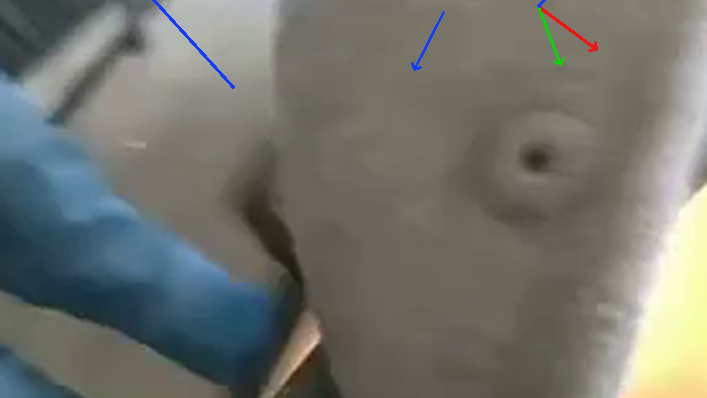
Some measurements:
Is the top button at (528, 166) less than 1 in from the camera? nope
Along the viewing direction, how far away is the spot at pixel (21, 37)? 83.8 in
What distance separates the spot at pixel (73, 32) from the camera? 87.7 in
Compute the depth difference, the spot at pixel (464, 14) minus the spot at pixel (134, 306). -33.7 in
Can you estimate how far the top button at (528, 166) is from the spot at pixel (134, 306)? 35.6 in
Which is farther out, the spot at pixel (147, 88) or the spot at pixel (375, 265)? the spot at pixel (147, 88)
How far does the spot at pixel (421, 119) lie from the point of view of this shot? 2.8 in
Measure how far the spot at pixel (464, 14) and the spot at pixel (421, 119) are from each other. 0.4 in
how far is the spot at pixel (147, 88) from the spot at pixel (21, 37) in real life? 17.3 in
